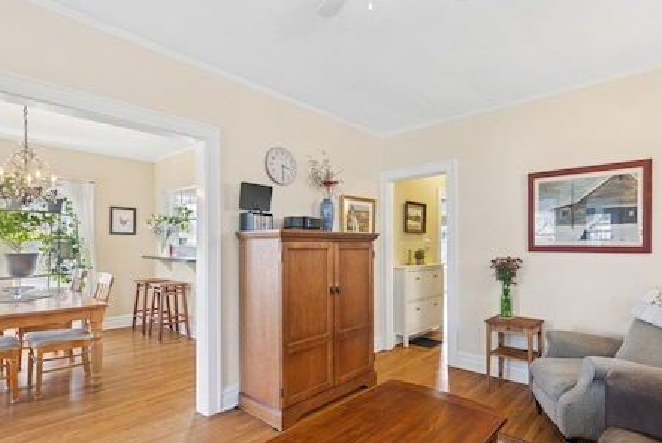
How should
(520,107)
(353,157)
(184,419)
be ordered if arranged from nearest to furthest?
(184,419), (520,107), (353,157)

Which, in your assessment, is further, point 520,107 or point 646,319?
point 520,107

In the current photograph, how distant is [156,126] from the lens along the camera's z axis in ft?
8.53

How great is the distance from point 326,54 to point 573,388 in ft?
8.78

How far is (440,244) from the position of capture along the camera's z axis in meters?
5.60

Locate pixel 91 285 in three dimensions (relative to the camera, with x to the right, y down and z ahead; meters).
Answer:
(-3.32, 0.92, 5.32)

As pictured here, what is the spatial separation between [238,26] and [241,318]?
6.67ft

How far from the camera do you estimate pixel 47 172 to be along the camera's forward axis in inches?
174

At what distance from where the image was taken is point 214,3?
84.6 inches

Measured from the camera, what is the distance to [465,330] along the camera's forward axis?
3492 millimetres

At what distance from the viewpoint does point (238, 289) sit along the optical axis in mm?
2930

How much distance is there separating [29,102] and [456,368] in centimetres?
386

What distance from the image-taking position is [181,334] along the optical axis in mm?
5071

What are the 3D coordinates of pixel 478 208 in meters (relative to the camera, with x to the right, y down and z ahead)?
(1.46, -0.11, 3.47)

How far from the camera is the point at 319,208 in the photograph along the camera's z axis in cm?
362

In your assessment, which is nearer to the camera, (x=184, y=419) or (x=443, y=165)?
(x=184, y=419)

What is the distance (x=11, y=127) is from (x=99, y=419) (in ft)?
12.1

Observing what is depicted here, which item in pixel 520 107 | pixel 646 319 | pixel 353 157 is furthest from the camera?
pixel 353 157

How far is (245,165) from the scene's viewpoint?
3.06 m

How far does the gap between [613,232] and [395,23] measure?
7.44 ft

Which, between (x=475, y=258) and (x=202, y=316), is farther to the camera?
(x=475, y=258)

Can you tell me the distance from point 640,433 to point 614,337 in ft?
4.59

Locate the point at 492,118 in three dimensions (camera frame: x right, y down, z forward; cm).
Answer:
(155, -96, 343)
